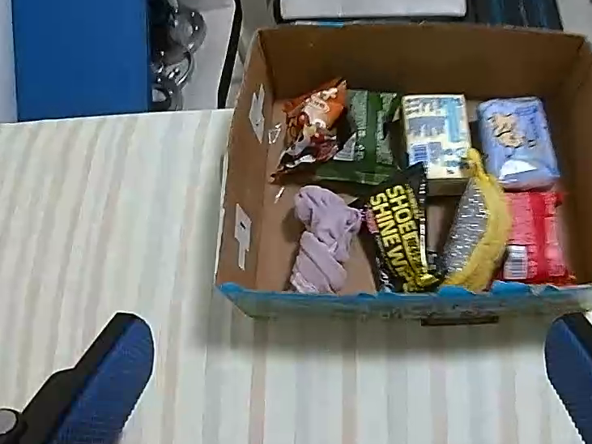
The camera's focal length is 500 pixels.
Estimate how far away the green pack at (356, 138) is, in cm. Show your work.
True size ≈ 8.4 cm
Endpoints: (353, 183), (361, 90)
Size in the image = √((361 − 353)² + (183 − 90)²) = 93 px
Depth = focal length × true size / size in the image = 500 × 8.4 / 93 = 45.2 cm
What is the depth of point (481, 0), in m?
1.298
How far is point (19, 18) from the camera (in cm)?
71.7
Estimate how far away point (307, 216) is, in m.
0.390
